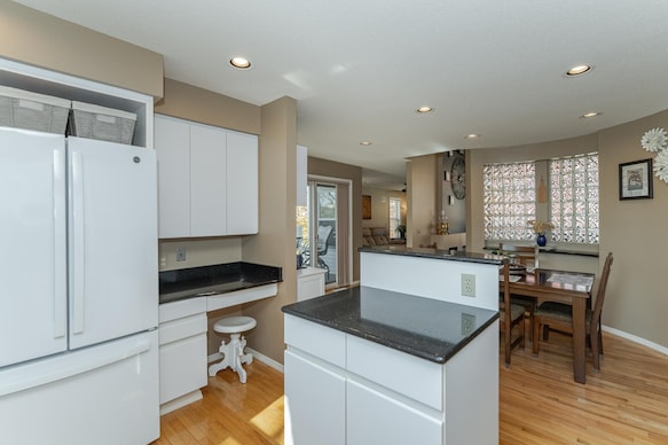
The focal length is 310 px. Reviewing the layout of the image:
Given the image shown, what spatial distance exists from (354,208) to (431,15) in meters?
4.94

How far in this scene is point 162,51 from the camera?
6.74 ft

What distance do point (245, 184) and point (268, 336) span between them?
1.47 m

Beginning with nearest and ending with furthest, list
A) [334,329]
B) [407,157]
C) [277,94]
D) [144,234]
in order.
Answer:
[334,329], [144,234], [277,94], [407,157]

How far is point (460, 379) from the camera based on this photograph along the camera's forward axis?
1.25 meters

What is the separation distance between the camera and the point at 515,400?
8.01 ft

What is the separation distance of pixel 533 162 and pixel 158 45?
5.11 meters

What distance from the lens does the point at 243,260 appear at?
3.27 m

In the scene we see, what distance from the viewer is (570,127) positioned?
3766mm

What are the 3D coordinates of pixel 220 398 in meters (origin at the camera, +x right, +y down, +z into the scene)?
(-0.89, 1.39, 2.52)

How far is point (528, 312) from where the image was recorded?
3258 mm

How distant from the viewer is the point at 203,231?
8.98ft

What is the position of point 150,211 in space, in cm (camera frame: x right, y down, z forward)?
(-115, -7, 198)

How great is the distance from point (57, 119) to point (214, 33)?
1.00 metres

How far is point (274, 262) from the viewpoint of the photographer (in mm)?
2933

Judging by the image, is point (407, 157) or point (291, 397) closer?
point (291, 397)

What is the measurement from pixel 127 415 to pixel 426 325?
72.9 inches

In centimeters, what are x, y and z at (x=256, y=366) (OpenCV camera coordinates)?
(-74, 136, 301)

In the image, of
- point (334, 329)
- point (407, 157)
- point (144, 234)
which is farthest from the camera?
point (407, 157)

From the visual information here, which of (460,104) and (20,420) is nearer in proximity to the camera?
(20,420)

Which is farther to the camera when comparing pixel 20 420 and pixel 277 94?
pixel 277 94

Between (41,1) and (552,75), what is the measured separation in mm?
3270

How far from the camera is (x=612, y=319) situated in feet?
12.6
